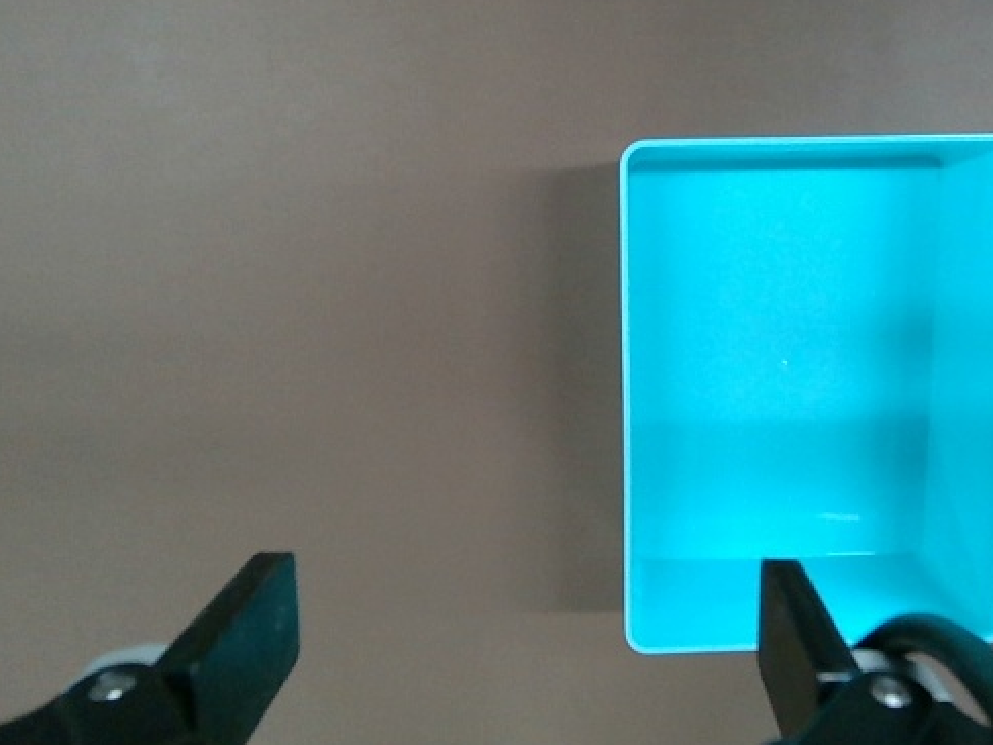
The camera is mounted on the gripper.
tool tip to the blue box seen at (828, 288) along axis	40.1cm
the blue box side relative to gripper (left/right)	Right
